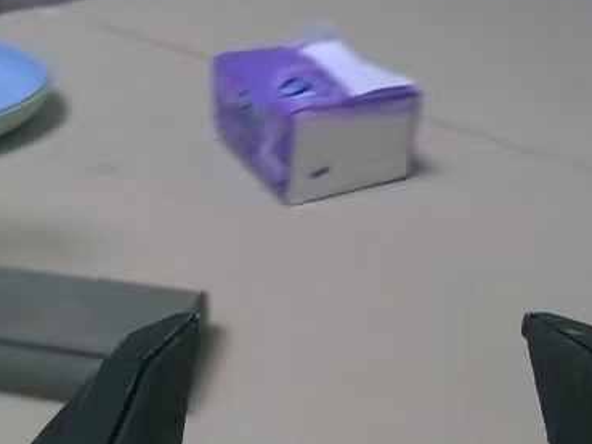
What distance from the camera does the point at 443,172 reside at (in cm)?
44.8

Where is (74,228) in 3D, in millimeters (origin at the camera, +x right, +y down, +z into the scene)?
(-127, 4, 365)

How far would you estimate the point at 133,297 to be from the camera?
0.879 ft

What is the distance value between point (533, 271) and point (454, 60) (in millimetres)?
395

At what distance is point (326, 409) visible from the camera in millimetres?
250

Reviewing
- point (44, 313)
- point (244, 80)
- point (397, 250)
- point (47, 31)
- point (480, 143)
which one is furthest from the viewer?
point (47, 31)

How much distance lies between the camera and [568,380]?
10.4cm

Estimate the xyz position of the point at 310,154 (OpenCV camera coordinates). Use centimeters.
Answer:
(0.9, -4.0, 38.7)

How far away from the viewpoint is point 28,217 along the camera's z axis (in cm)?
37.4

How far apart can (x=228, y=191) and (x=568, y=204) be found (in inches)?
8.68

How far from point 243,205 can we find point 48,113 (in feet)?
0.726

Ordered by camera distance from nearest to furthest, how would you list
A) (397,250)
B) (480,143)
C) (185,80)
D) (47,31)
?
1. (397,250)
2. (480,143)
3. (185,80)
4. (47,31)

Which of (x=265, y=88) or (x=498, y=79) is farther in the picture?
(x=498, y=79)

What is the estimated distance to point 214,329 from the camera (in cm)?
29.1

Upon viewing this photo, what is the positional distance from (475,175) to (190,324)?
0.362 m

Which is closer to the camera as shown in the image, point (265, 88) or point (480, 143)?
point (265, 88)

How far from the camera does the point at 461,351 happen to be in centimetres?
28.3

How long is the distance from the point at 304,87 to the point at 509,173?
0.164 m

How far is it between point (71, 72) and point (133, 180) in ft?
0.789

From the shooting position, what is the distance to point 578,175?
0.449 metres

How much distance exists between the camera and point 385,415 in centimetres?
24.7

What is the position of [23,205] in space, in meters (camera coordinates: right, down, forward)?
(-0.166, -0.010, 0.386)
